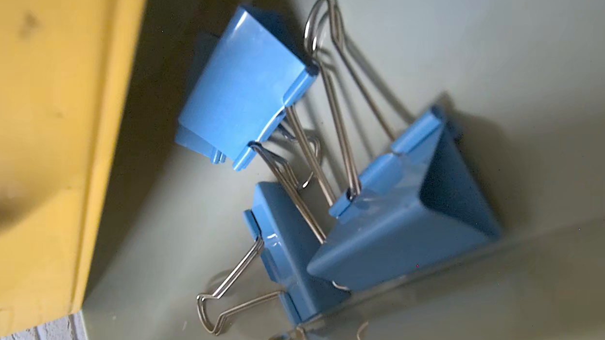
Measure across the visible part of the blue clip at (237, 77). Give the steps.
Physical span ~ 2.9 cm
Edges: (210, 56), (283, 113)
Span in pixels = sqrt((283 - 210)**2 + (113 - 56)**2) = 93 px
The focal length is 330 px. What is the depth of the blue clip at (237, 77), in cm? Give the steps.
Depth = focal length * physical span / span in pixels = 330 * 2.9 / 93 = 10.3 cm
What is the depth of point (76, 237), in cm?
10.1
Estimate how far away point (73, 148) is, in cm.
6.9
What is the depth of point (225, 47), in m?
0.104
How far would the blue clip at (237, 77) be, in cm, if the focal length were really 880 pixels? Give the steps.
Depth = focal length * physical span / span in pixels = 880 * 2.9 / 93 = 27.4 cm
